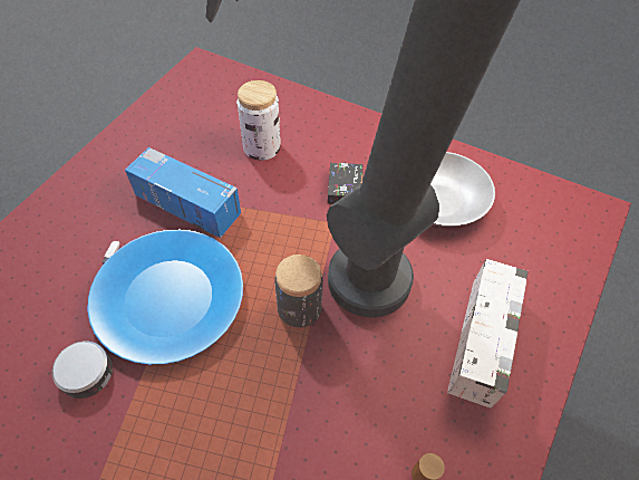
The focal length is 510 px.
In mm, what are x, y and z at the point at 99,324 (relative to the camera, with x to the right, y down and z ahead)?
(-363, 139, 804)

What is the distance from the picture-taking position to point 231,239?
0.937 meters

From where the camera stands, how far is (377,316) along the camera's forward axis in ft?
2.766

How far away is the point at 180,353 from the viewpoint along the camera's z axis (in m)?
0.779

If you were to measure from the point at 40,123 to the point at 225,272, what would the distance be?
66.87 inches

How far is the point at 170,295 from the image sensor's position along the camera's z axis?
2.815 ft

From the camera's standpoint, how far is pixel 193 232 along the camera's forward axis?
2.999 feet

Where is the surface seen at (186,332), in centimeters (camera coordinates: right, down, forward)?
(-22.0, 15.3, 81.7)

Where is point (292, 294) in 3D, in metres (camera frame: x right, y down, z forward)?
(-0.041, 0.081, 0.747)

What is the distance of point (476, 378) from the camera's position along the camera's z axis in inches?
28.10

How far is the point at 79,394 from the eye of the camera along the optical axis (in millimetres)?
732

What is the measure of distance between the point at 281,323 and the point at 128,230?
1.163ft

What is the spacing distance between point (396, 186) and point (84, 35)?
96.01 inches

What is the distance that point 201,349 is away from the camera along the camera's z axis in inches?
30.65

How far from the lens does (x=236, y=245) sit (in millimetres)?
929

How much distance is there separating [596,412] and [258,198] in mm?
1150
